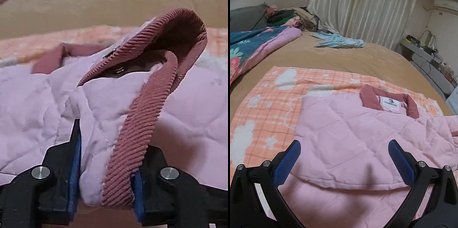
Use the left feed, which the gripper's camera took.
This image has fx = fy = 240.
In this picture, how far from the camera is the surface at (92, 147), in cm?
Roughly 10.0 cm.
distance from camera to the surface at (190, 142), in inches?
Roughly 8.8 in.
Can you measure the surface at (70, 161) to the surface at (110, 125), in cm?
Somewhere around 2.5 cm.
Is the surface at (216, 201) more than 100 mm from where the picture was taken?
No.
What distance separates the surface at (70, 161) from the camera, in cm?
Depth: 8.8 cm.
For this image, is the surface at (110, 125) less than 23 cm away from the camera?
Yes.
